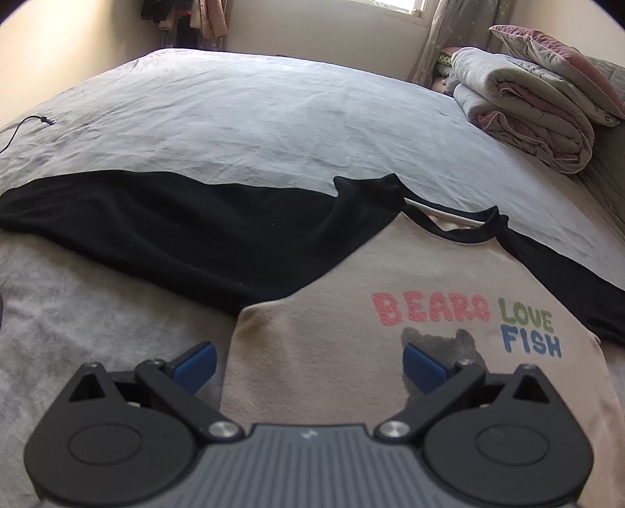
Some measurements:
Prompt: What's the camera depth reading for the spot at pixel 522,280?
Options: 45 cm | 13 cm | 25 cm
Response: 25 cm

Prompt: The spot at pixel 522,280 and the spot at pixel 163,174: distance?
Options: 39 cm | 70 cm
Response: 39 cm

Prompt: Please compute the straight-line distance between the spot at pixel 145,267 and the spot at pixel 280,283.
Options: 5 cm | 10 cm
Response: 10 cm

